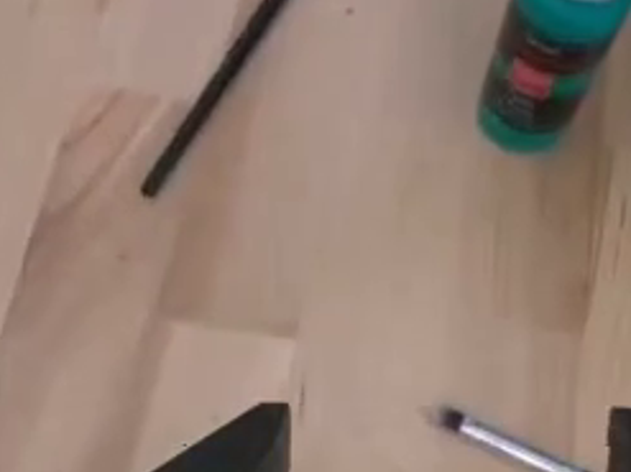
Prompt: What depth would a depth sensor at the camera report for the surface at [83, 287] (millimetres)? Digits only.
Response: 274

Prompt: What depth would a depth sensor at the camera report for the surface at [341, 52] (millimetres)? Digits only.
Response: 309

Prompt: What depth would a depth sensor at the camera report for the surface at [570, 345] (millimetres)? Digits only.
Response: 264

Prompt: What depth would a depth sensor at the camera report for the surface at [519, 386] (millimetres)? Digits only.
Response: 259

